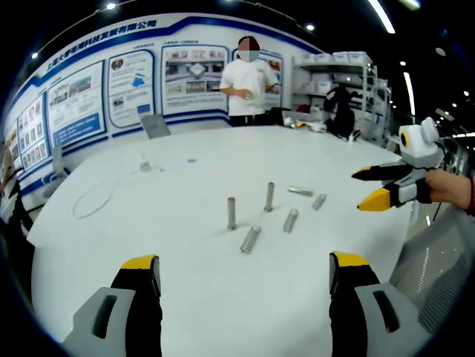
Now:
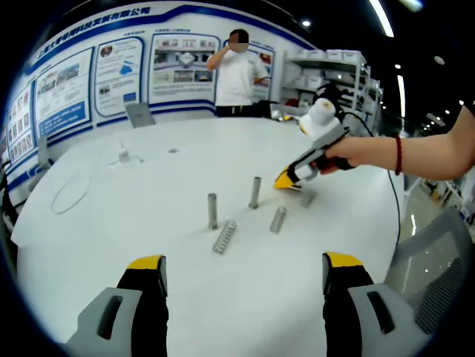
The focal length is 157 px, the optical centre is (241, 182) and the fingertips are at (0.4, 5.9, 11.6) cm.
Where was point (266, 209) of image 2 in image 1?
[279, 212]
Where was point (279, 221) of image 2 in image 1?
[291, 222]
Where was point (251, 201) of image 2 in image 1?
[266, 204]
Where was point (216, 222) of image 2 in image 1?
[234, 224]
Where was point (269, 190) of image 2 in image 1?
[282, 194]
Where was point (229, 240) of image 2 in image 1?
[255, 241]
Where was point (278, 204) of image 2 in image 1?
[291, 207]
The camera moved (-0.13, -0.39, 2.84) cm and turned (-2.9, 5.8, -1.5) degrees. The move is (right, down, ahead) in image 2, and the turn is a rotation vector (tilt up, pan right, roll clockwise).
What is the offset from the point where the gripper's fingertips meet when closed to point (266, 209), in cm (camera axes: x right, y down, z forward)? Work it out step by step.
Same point in image 1: (279, 212)
Lens distortion: small
Corrected for the turn = (279, 212) rotated by (2.9, -5.8, 1.5) degrees = (262, 204)
Shift in y = 204 - 209 = -5 px, too small to triangulate
Estimated depth ≈ 27.5 cm
Right of the camera = (x - centre x) × depth / focal length = (266 - 241) × 27.5 / 157 = 4.4 cm
Down from the camera = (y - centre y) × depth / focal length = (209 - 182) × 27.5 / 157 = 4.7 cm
From the fingertips = (right, down, depth) - fingertips = (4.4, 4.7, 27.5) - (0.4, 5.9, 11.6) = (4.0, -1.2, 15.9) cm
If I closed now, would that point be between the fingertips? no
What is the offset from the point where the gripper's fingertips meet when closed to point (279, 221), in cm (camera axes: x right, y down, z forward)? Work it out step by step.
Same point in image 1: (291, 222)
Lens distortion: small
Corrected for the turn = (291, 222) rotated by (2.9, -5.8, 1.5) degrees = (273, 214)
Shift in y = 214 - 221 = -7 px, too small to triangulate
Estimated depth ≈ 24.0 cm
Right of the camera ≈ 6.0 cm
Down from the camera ≈ 6.2 cm
From the fingertips = (right, down, depth) - fingertips = (6.0, 6.2, 24.0) - (0.4, 5.9, 11.6) = (5.6, 0.3, 12.4) cm
If I closed now, would that point be between the fingertips? no
